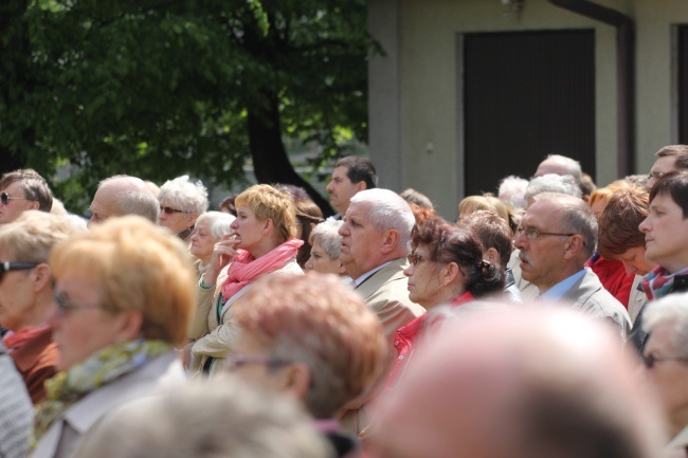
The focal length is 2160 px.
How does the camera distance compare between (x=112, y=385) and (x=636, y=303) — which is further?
(x=636, y=303)

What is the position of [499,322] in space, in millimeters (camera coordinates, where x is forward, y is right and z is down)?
(2583, 185, 111)

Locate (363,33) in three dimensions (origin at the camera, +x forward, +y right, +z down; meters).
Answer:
(27.45, 0.25, -2.49)

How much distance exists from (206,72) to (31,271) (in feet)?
56.8

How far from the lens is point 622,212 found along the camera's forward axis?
431 inches

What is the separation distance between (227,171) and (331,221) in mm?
18594

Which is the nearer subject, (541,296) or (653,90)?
(541,296)

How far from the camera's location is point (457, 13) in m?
26.4

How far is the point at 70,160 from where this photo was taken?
90.5 ft

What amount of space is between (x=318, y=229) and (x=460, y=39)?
47.8 feet

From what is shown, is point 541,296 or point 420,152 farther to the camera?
point 420,152

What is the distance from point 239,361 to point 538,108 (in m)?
21.0

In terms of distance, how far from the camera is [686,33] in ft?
77.4

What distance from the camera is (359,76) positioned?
29062 mm

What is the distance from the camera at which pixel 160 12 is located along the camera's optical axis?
84.0ft

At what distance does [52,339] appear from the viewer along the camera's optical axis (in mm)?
7195

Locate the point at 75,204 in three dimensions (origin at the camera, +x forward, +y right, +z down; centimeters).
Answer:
(2793, -347, -31)

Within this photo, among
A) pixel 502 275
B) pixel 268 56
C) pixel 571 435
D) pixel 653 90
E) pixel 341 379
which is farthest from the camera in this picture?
pixel 268 56

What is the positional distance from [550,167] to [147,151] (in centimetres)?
1272

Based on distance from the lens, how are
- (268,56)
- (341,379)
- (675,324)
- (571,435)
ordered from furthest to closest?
1. (268,56)
2. (675,324)
3. (341,379)
4. (571,435)

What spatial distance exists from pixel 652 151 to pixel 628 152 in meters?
0.36

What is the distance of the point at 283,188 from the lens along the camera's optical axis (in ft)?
47.2

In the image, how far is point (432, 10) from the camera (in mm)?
26748
